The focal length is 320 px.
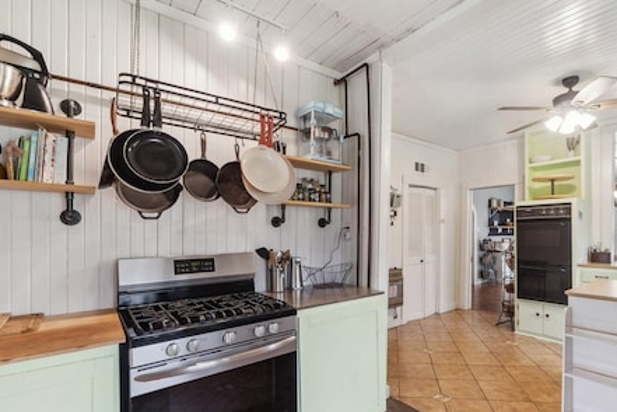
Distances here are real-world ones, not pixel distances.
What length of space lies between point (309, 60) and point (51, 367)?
2.47m

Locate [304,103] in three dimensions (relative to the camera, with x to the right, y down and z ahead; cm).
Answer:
(0, -82, 273)

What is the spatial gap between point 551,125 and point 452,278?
3027mm

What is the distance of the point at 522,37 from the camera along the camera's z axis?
222 cm

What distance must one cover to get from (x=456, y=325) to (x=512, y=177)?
7.64ft

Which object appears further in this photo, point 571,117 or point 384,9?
point 571,117

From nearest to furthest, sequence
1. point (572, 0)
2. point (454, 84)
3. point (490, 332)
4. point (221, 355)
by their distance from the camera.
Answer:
point (221, 355), point (572, 0), point (454, 84), point (490, 332)

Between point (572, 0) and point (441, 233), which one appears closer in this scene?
point (572, 0)

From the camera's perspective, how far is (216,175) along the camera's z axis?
223 cm

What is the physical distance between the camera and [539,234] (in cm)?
360

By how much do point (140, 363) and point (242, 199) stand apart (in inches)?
44.4

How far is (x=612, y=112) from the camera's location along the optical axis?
3.32m

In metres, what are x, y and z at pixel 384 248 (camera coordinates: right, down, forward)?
(0.61, 0.34, 2.42)

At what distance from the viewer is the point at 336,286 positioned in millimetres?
2448

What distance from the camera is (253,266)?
224 cm

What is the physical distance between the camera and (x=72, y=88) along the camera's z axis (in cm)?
198

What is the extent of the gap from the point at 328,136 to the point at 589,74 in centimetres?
246

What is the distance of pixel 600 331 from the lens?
169cm

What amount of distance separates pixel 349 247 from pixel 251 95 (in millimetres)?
1383

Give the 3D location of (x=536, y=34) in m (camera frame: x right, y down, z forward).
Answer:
(1.64, -1.21, 2.17)

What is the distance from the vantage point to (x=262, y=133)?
82.6 inches

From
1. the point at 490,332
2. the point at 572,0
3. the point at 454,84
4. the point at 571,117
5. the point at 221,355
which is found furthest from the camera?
the point at 490,332

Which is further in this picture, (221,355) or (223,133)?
(223,133)
